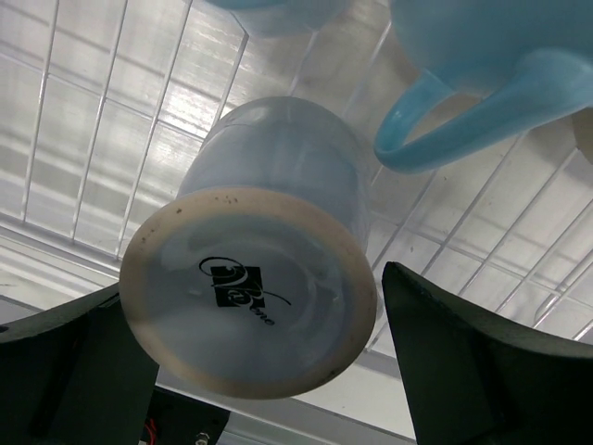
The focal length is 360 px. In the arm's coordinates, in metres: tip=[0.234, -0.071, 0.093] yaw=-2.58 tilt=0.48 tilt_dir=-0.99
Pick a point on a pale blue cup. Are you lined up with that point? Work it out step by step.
Pale blue cup: pixel (522, 53)
Going straight down, the gripper lands at: (280, 267)
Gap right in the picture ~ 0.056 m
Gap up in the picture ~ 0.079 m
Picture right, in the arm's axes = (cos(yaw), sin(yaw)) = (cos(-2.58), sin(-2.58)) = (-0.846, -0.533)
Picture up, in the arm's axes = (-sin(yaw), cos(yaw)) = (0.533, -0.846)
Move = gap right * picture right + gap up * picture up = 0.056 * (-0.846, -0.533) + 0.079 * (0.533, -0.846) = (-0.005, -0.097) m
Target = tip + move = (0.234, -0.071) + (-0.005, -0.097) = (0.229, -0.168) m
Distance to move = sqrt((-0.005)**2 + (-0.097)**2) = 0.097 m
Lined up (within 0.02 m)? 0.097 >= 0.02, so no
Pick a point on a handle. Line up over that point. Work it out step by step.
Handle: pixel (550, 87)
Going straight down, the gripper lands at: (280, 267)
Gap right in the picture ~ 0.058 m
Gap up in the picture ~ 0.072 m
Picture right, in the arm's axes = (cos(yaw), sin(yaw)) = (cos(-2.58), sin(-2.58)) = (-0.846, -0.533)
Picture up, in the arm's axes = (-sin(yaw), cos(yaw)) = (0.533, -0.846)
Move = gap right * picture right + gap up * picture up = 0.058 * (-0.846, -0.533) + 0.072 * (0.533, -0.846) = (-0.011, -0.092) m
Target = tip + move = (0.234, -0.071) + (-0.011, -0.092) = (0.223, -0.163) m
Distance to move = sqrt((-0.011)**2 + (-0.092)**2) = 0.093 m
Lined up before the move (within 0.02 m)? 0.093 >= 0.02, so no
